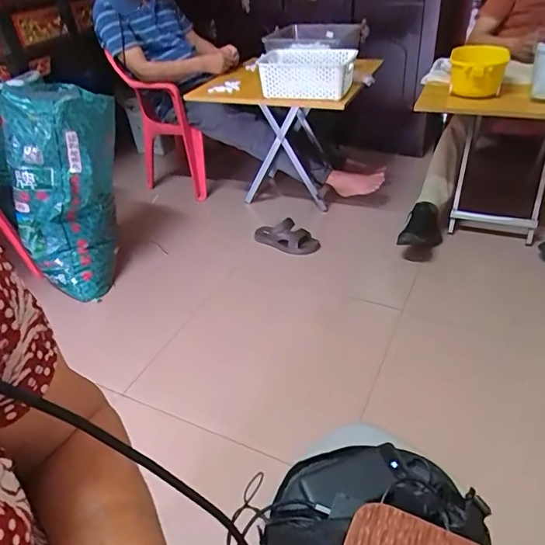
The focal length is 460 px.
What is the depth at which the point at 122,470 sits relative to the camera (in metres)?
0.298

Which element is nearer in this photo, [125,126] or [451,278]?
[451,278]

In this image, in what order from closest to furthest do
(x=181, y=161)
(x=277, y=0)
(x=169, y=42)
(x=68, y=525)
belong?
(x=68, y=525), (x=169, y=42), (x=277, y=0), (x=181, y=161)

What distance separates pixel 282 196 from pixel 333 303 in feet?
1.819

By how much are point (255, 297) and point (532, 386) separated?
3.542 feet

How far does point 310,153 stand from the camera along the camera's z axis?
81.24 inches

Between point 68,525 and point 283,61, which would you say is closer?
point 68,525

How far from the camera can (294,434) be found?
2.001 meters

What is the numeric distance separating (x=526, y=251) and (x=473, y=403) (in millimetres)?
586

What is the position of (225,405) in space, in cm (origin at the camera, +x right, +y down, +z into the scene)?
(-20.7, 58.8, 204.1)

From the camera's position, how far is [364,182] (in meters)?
1.933

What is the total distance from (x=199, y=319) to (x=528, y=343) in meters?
1.284

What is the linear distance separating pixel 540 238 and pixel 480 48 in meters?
0.751

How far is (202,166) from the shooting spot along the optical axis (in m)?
2.038

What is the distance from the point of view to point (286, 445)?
199.4 cm

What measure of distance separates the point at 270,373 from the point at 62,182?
1131 mm

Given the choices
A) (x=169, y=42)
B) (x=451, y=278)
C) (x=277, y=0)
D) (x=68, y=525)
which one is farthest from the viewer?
(x=277, y=0)

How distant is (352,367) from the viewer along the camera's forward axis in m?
1.919

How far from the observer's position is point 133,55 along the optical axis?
184.6cm

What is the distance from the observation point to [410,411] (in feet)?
5.837

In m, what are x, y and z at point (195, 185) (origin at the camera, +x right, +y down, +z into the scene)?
(-0.345, -0.387, 2.064)

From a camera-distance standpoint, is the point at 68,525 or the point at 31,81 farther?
the point at 31,81

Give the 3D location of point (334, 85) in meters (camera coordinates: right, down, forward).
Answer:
(0.200, -0.597, 1.477)
